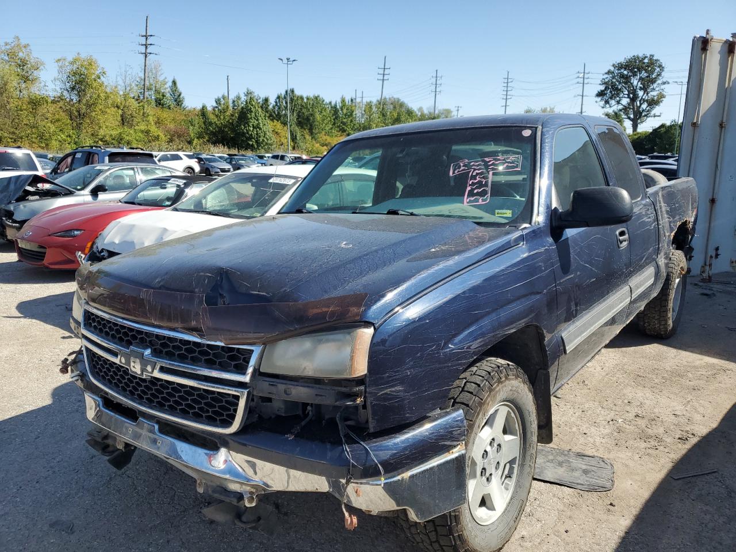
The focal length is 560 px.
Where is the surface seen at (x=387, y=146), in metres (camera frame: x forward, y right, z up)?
(3.53, 0.12, 0.81)

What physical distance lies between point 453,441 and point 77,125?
1591 inches

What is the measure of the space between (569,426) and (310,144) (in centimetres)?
7026

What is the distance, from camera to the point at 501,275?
7.58 feet

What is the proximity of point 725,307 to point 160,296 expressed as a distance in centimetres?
675

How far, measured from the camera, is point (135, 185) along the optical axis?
11047 millimetres

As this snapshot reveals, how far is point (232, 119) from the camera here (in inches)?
2400

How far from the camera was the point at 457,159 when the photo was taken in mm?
3158

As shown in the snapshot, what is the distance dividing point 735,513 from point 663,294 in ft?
8.49

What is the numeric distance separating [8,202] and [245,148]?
172 ft

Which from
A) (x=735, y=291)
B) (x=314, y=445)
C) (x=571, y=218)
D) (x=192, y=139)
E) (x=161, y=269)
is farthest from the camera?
(x=192, y=139)

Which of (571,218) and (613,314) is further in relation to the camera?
(613,314)

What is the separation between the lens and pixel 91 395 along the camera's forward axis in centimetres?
248

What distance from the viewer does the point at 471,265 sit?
2.24m

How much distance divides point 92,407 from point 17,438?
58.3 inches

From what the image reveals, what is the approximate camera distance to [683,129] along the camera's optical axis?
794 centimetres

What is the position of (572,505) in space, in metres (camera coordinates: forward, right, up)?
(2.85, 1.04, -1.17)

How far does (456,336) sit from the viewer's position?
2047 millimetres

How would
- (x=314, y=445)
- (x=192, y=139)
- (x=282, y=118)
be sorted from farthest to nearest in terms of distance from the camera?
1. (x=282, y=118)
2. (x=192, y=139)
3. (x=314, y=445)

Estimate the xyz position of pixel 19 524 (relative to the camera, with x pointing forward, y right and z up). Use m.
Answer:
(2.68, -1.66, -1.18)

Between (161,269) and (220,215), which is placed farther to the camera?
(220,215)

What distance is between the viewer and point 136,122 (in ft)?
140

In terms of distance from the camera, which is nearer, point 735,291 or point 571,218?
point 571,218
